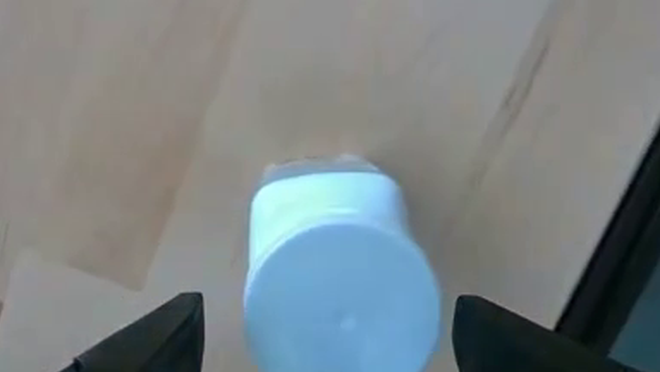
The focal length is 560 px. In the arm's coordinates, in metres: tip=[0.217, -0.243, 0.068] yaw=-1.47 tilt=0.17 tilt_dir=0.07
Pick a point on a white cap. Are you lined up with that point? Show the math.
White cap: at (341, 297)
Going straight down, the gripper lands at: (340, 322)
Offset right in the picture ~ 0.000 m
Offset up in the picture ~ 0.005 m
Picture right, in the arm's axes = (cos(yaw), sin(yaw)) = (cos(-1.47), sin(-1.47)) = (0.101, -0.995)
Picture up, in the arm's axes = (-sin(yaw), cos(yaw)) = (0.995, 0.101)
Move = offset right * picture right + offset up * picture up = 0.000 * (0.101, -0.995) + 0.005 * (0.995, 0.101) = (0.005, 0.001) m
New position = tip + move = (0.217, -0.243) + (0.005, 0.001) = (0.222, -0.242) m
Length of the move = sqrt(0.005**2 + 0.001**2) = 0.005 m
Lined up (within 0.02 m)? 0.005 < 0.02, so yes
